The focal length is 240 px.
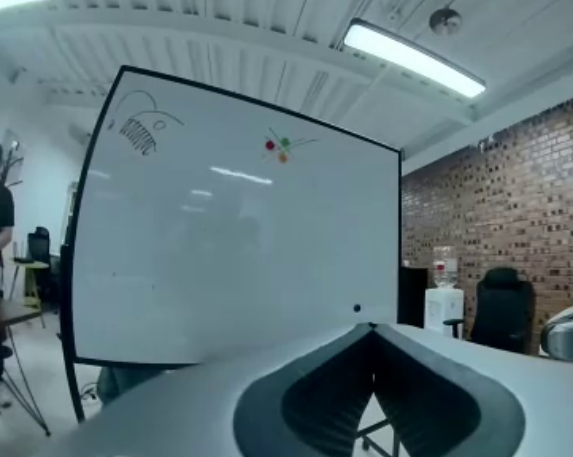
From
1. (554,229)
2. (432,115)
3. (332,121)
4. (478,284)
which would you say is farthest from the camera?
(332,121)

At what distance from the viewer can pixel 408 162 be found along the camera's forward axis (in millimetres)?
3222

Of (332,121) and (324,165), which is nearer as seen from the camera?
(324,165)

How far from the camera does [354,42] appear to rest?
1.22 m

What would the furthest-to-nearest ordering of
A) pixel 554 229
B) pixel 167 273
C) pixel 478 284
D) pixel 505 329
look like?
pixel 478 284 → pixel 505 329 → pixel 554 229 → pixel 167 273

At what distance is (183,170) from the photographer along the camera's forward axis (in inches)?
29.74

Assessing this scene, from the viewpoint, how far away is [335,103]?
8.483 ft

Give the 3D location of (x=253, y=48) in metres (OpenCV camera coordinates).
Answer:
(-0.372, -1.463, 1.771)

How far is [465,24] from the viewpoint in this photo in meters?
1.09

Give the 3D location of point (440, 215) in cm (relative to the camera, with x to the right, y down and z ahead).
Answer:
(182.4, -14.8, 246.5)

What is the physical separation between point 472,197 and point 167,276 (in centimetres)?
261.4

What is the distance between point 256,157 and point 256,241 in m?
0.28

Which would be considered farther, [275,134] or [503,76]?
[503,76]

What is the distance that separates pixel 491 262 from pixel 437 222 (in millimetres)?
928

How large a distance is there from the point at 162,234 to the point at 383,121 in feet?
9.54

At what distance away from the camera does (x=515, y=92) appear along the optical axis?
1.38 metres

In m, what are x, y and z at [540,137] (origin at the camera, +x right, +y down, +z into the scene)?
(2.056, -0.781, 1.165)

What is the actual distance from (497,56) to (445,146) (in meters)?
1.32

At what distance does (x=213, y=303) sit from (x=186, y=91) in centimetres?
68.2

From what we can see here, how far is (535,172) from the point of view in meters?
1.24

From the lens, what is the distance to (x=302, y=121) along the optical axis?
2.905 feet

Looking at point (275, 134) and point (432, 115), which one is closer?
point (275, 134)

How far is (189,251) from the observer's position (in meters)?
0.75
